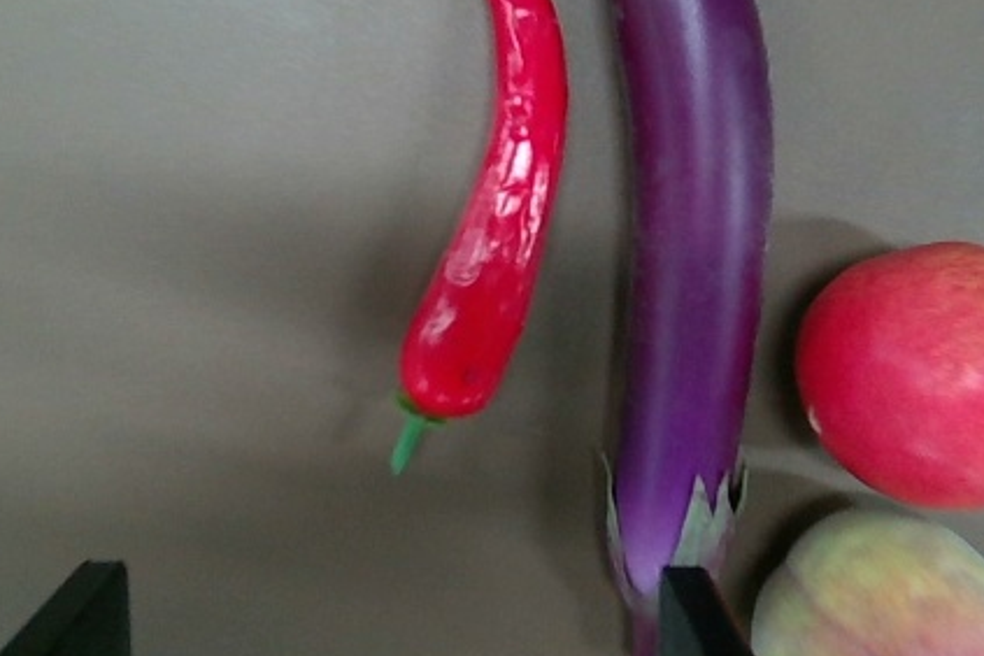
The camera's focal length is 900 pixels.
Comparing the fruit at (x=950, y=361) and the red chili pepper, the object at the smaller distance from the gripper's fingertips is the red chili pepper.
from the camera's view, the red chili pepper is, relative to the eggplant, on the left.
Looking at the image, the eggplant is positioned relative to the red chili pepper in this vertical direction: up.
